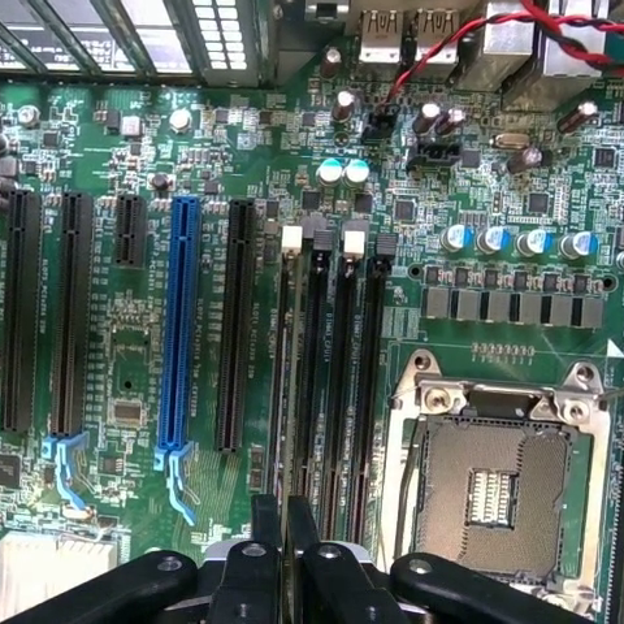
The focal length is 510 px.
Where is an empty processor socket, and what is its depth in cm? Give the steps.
Position in the image: (494, 489)
Edge pixels: (384, 463), (603, 482)
Apparent size = sqrt((603 - 384)**2 + (482 - 463)**2) = 220 px
Physical size ~ 7.7 cm
Distance from the camera = focal length * physical size / apparent size = 510 * 7.7 / 220 = 17.9 cm
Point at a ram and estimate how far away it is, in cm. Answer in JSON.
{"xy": [289, 375], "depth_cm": 18.7}
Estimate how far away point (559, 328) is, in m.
0.180
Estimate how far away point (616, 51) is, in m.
0.169
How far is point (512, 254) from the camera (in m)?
0.181
